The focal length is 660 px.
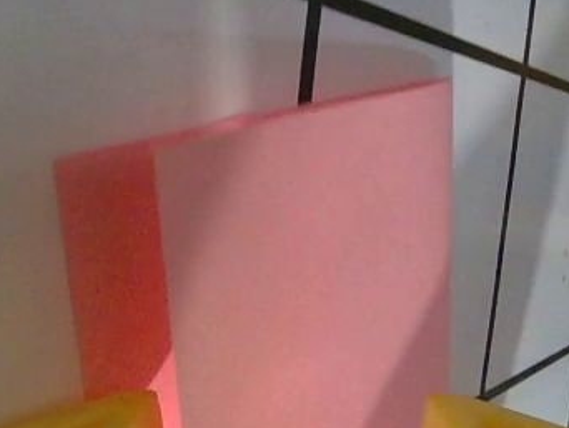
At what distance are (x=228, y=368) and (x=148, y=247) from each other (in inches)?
1.08

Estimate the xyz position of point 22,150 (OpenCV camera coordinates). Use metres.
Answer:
(-0.032, -0.008, 0.079)

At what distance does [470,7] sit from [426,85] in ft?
0.094

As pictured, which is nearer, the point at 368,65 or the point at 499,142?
the point at 368,65

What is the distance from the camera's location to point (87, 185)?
0.087 meters

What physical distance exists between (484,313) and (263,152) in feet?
0.372

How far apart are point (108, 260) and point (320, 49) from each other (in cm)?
5.5

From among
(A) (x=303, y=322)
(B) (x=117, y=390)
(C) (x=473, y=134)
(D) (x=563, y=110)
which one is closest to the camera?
(B) (x=117, y=390)

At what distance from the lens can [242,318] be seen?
11.1cm

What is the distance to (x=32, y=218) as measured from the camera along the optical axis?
0.269 ft

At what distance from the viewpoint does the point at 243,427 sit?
11.6 cm

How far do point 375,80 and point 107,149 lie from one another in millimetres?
65

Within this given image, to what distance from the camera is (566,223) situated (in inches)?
9.53

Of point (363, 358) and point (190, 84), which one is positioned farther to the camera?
point (363, 358)

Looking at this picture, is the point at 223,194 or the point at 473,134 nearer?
the point at 223,194

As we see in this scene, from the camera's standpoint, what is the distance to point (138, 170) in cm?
9.3

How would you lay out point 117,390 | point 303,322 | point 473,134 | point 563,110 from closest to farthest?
point 117,390 → point 303,322 → point 473,134 → point 563,110

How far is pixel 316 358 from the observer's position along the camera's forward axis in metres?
0.130

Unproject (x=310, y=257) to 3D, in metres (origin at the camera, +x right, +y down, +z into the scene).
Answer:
(0.005, 0.008, 0.123)

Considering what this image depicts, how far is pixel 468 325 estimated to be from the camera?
18.7 centimetres

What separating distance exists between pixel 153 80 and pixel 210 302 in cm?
3.6

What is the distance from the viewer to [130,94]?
0.090 meters

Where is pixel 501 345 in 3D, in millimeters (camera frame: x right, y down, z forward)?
(69, 41, 210)
